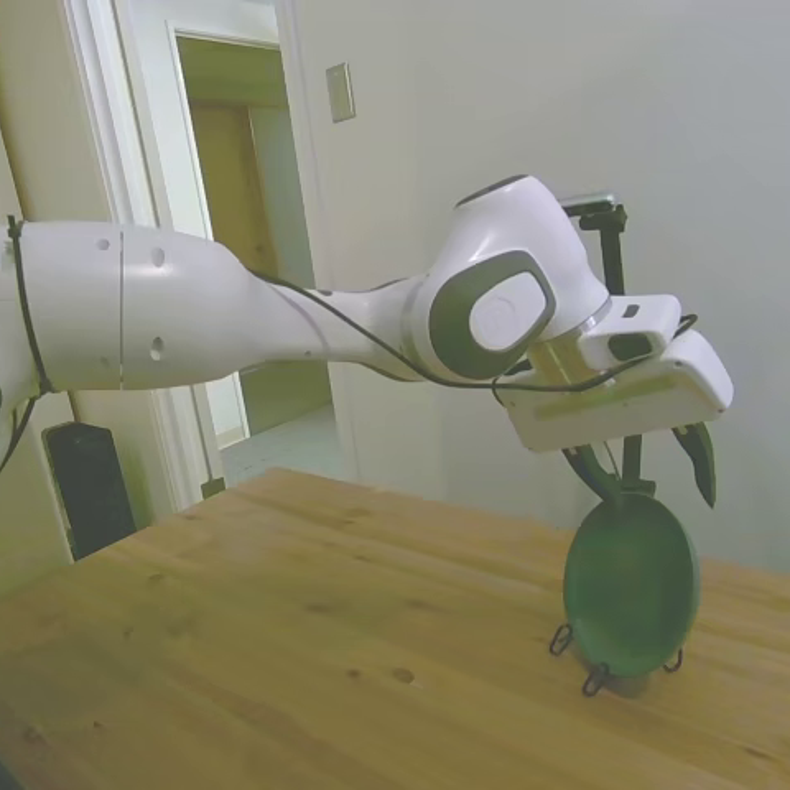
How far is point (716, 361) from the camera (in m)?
0.516
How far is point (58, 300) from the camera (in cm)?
37.3
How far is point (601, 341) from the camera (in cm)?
52.1
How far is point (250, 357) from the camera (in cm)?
49.2
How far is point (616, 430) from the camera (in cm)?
58.3
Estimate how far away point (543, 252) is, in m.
0.509
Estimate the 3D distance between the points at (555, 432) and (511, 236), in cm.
21.0
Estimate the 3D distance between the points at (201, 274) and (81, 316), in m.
0.075
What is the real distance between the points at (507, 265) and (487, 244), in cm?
2.7
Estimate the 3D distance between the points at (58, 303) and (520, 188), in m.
0.343
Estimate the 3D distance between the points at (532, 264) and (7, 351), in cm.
36.1
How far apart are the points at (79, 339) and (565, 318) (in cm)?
36.1
